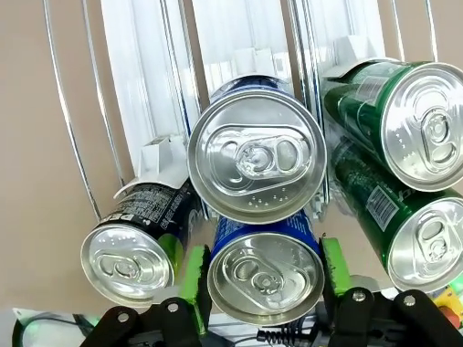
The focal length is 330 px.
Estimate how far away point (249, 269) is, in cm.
13.5
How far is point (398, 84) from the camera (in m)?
0.11
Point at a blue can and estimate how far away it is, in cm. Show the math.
Position in the image: (265, 275)
Opposite edges: (208, 275), (321, 264)
Size in the image = √((321 - 208)² + (275 - 264)²) = 114 px
Physical size ≈ 4.8 cm
Depth = focal length · physical size / size in the image = 330 · 4.8 / 114 = 13.9 cm
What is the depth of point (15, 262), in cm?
32.0
